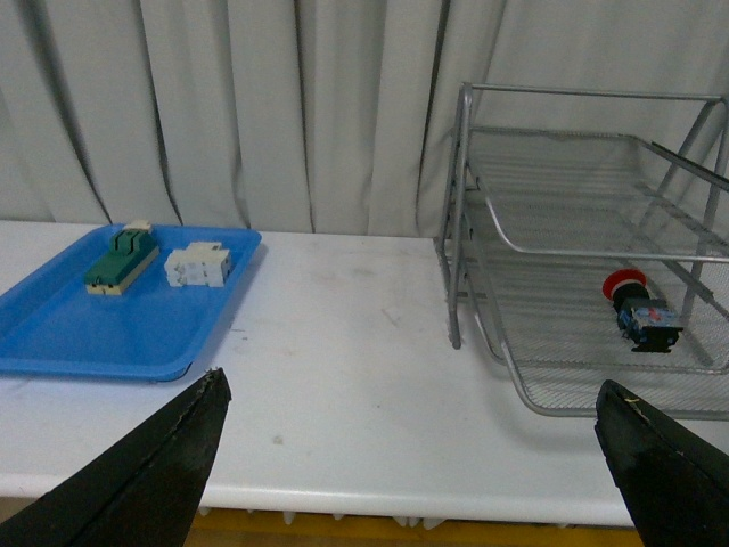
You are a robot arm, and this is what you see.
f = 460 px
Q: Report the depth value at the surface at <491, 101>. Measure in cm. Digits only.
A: 62.6
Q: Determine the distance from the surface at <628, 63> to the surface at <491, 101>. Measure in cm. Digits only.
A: 17.7
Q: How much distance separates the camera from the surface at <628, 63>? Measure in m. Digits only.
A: 0.589
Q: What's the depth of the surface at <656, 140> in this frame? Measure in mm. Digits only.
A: 645
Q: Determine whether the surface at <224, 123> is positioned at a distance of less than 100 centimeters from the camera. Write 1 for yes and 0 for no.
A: 1
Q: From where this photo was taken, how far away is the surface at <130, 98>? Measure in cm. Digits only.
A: 63.3
